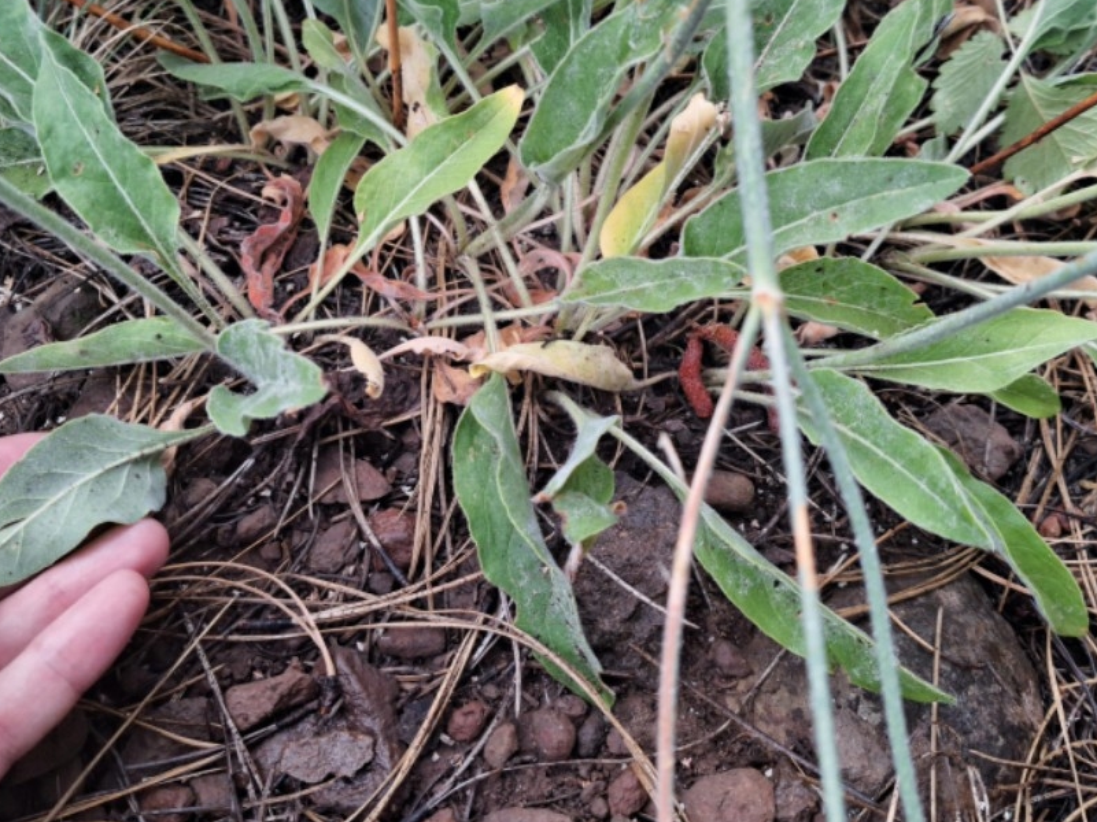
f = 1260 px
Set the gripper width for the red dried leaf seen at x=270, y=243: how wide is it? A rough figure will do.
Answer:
Approx. 13 mm.
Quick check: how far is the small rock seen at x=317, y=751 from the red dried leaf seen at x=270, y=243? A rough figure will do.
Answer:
Approx. 147 mm.
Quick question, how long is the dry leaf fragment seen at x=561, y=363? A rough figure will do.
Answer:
Approx. 43 mm.
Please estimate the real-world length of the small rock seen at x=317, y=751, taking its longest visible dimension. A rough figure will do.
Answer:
Approx. 32 mm.
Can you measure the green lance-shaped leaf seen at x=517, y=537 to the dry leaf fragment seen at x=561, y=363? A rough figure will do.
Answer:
Approx. 48 mm.
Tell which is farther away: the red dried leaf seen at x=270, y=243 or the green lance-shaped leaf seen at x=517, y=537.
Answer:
The red dried leaf.
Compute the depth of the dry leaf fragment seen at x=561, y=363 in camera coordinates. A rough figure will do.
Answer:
Approx. 339 mm.
